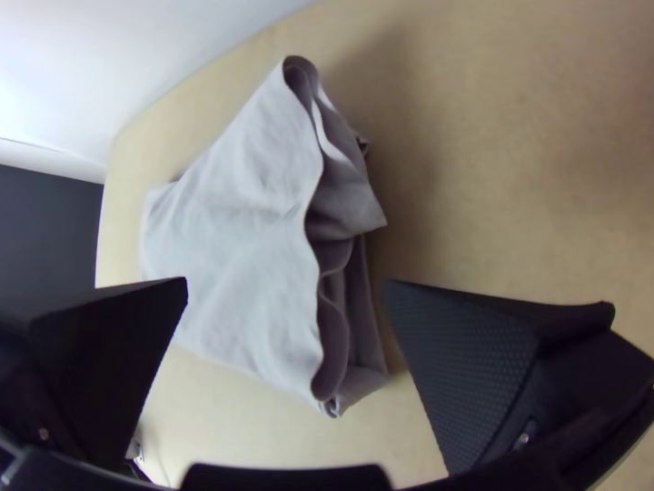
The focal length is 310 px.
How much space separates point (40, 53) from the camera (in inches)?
9.99

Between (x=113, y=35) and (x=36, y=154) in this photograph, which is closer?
(x=113, y=35)

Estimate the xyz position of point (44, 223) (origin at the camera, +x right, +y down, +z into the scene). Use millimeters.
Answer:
(-1417, -62, 1097)

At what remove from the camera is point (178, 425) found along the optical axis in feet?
1.113

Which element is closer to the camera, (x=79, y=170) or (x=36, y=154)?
(x=36, y=154)

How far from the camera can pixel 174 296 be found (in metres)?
0.090

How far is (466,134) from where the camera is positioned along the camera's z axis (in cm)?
16.4

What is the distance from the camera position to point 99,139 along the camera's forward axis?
2.173ft

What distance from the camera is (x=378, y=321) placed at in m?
0.191

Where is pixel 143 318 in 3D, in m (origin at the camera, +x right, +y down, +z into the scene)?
(-0.048, 0.021, 0.072)

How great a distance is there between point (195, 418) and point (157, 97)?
537 millimetres

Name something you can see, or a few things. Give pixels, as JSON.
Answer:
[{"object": "t-shirt", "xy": [242, 246]}]

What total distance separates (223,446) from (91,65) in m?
0.577

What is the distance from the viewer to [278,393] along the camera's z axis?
239 millimetres

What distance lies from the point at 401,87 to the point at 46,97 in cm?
67.7

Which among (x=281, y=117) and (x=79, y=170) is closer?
(x=281, y=117)

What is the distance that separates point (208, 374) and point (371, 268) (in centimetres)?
21.9

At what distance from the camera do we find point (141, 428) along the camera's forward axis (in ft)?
1.398
